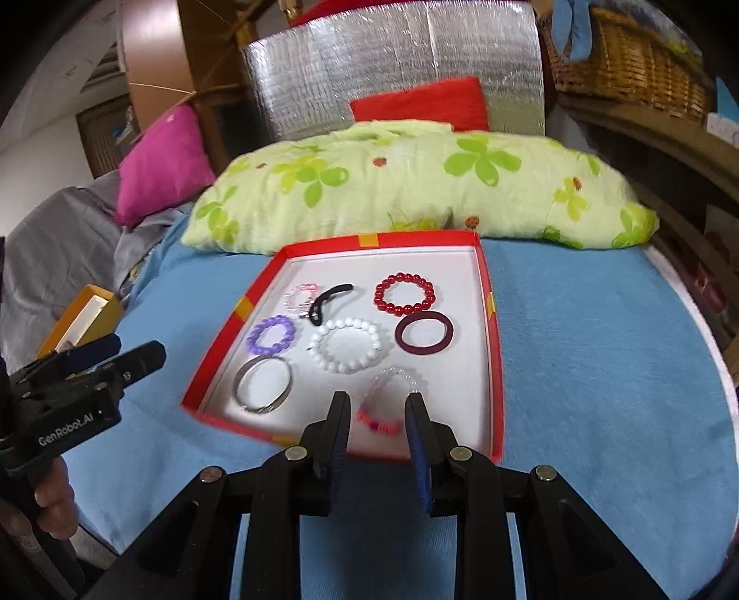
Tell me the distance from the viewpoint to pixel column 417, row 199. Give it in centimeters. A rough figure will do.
33 cm.

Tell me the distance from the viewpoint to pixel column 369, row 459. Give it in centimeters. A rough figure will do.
18 cm.

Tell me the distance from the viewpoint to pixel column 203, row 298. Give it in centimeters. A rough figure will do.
39 cm.

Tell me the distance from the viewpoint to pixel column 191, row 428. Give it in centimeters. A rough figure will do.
23 cm.

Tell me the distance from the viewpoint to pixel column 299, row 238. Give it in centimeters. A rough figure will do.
40 cm.

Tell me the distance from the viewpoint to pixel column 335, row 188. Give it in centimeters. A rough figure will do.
36 cm.

